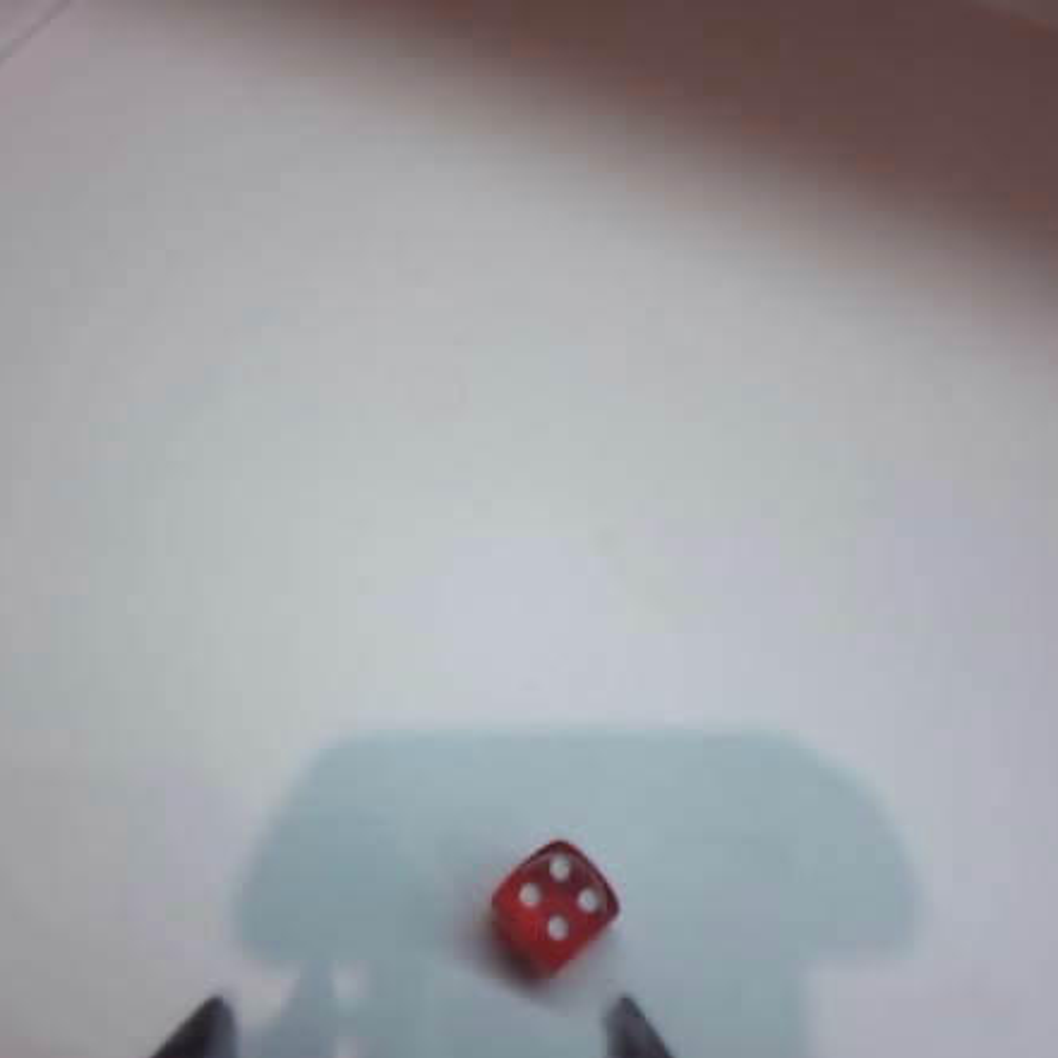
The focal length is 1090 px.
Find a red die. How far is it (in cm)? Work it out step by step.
Pixel: (555, 900)
Edge pixels: (510, 944), (594, 865)
Span in pixels = sqrt((594 - 510)^2 + (944 - 865)^2) = 115 px
Actual span ≈ 1.4 cm
Depth = focal length * actual span / span in pixels = 1090 * 1.4 / 115 = 13.3 cm
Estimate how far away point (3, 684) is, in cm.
15.4
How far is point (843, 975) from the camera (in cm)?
14.1
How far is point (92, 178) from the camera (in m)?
0.202
